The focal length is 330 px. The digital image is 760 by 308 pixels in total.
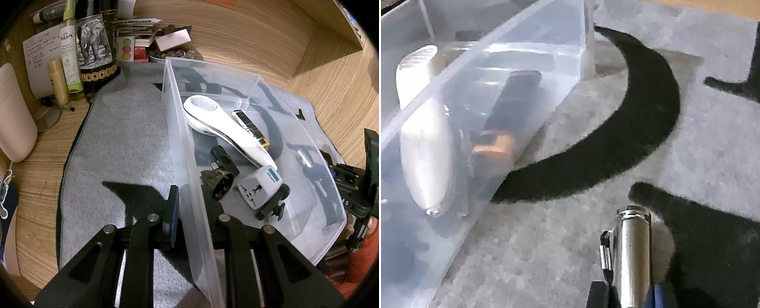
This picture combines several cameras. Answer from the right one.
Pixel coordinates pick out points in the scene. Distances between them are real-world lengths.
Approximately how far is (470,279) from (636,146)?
10.9 cm

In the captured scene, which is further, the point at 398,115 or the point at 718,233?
the point at 718,233

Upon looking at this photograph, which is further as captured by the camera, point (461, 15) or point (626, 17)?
point (626, 17)

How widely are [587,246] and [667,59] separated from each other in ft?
0.55

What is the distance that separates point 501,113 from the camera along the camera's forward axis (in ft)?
0.52

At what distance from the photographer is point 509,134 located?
17.0cm

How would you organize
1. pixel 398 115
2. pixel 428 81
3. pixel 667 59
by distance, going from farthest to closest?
pixel 667 59, pixel 428 81, pixel 398 115

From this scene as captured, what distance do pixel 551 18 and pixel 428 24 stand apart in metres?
0.16

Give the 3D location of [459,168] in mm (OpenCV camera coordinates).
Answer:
(-48, 5, 137)

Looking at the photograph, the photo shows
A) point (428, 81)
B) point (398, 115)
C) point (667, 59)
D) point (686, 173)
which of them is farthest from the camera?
point (667, 59)

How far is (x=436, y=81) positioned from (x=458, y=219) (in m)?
0.06

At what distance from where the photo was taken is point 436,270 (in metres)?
0.13

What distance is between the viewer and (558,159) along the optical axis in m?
0.18

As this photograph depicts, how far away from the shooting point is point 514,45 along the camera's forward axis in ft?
0.49

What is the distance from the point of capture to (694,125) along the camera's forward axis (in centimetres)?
18.6

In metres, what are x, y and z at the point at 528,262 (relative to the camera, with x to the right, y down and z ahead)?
(-0.019, 0.046, 0.138)

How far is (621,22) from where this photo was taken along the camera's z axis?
0.30 m

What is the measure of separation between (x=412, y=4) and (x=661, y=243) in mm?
269

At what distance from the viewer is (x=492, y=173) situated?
0.16m

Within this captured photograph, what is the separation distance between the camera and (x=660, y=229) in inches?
5.50

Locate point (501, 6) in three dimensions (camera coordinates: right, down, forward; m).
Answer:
(-0.054, -0.112, 0.229)

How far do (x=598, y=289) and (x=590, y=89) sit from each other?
5.87 inches

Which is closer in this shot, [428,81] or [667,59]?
[428,81]
